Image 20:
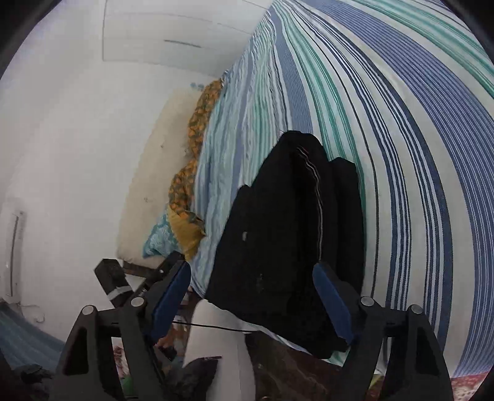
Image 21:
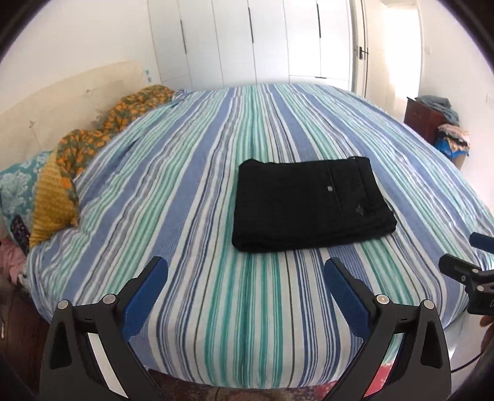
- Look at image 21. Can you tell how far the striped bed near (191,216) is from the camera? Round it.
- About 41 centimeters.
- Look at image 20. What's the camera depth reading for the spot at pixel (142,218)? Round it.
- About 111 centimeters.
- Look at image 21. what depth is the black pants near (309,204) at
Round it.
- About 37 centimeters.
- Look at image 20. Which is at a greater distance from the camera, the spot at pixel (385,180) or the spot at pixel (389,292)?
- The spot at pixel (385,180).
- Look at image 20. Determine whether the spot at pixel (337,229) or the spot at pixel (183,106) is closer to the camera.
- The spot at pixel (337,229).
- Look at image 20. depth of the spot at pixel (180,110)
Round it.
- About 142 centimeters.
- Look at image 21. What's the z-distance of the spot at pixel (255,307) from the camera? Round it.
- About 25 centimeters.
